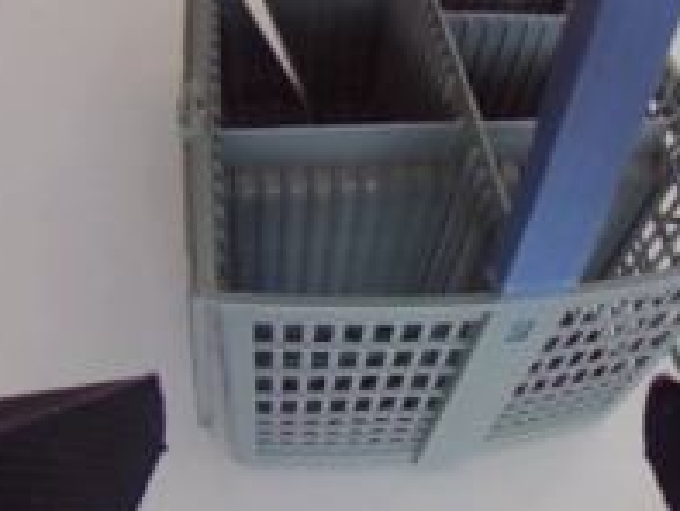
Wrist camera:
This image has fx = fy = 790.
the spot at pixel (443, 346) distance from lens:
20 cm
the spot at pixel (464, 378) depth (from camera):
21 cm
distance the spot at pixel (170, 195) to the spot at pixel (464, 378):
17 cm
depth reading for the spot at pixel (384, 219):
23 cm
